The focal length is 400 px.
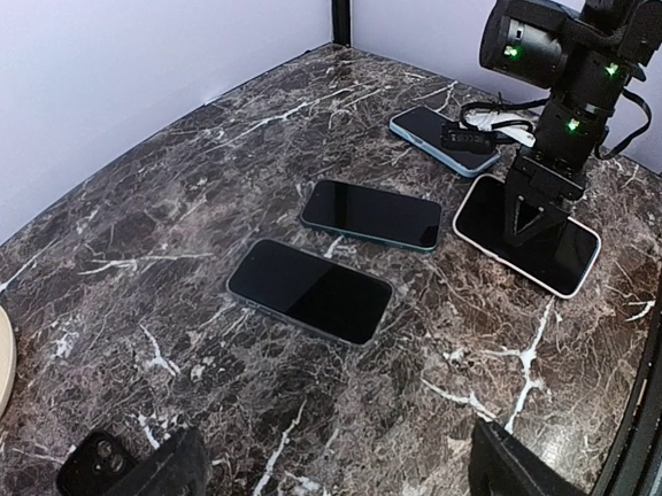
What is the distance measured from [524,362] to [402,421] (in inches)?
4.78

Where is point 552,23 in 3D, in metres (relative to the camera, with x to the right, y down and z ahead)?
(0.162, -0.163, 0.224)

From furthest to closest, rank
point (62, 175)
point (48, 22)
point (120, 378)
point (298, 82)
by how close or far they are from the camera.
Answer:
1. point (298, 82)
2. point (62, 175)
3. point (48, 22)
4. point (120, 378)

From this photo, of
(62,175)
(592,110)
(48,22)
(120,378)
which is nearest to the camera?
(592,110)

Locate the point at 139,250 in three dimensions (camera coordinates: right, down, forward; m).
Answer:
(-0.217, 0.004, 0.413)

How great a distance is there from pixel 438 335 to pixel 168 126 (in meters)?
0.511

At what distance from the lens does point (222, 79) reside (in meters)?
0.648

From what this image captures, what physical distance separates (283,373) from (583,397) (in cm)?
26.5

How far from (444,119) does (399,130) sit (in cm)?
7.2

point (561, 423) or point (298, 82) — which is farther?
point (298, 82)

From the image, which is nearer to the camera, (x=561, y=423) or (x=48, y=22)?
(x=561, y=423)

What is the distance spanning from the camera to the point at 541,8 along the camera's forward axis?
0.219 metres

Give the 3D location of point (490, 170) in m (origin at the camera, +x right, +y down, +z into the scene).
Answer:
(0.205, -0.099, 0.473)

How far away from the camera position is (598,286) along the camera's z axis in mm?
351

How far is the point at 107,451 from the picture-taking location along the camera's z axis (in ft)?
0.884

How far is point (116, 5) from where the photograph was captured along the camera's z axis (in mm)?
431

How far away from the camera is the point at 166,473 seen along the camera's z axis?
70 mm

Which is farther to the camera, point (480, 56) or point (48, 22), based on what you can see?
point (48, 22)

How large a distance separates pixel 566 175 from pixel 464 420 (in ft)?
0.716

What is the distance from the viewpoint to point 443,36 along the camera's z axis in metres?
0.668

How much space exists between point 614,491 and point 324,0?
3.019 ft

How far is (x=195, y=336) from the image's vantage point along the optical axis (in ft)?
1.126

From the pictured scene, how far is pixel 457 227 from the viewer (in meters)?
0.404
